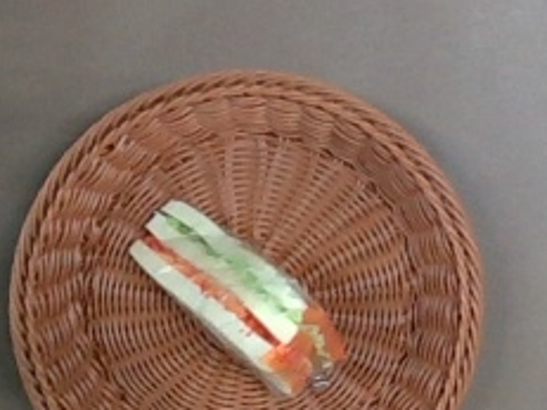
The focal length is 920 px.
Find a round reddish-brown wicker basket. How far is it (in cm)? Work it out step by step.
Position in the image: (304, 169)
Opposite edges: (10, 304), (481, 304)
Size in the image = 481 − 10 = 471 px
True size ≈ 29.1 cm
Distance from the camera = focal length × true size / size in the image = 920 × 29.1 / 471 = 56.8 cm
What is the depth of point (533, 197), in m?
0.616
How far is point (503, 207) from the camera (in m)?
0.617
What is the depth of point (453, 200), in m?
0.565
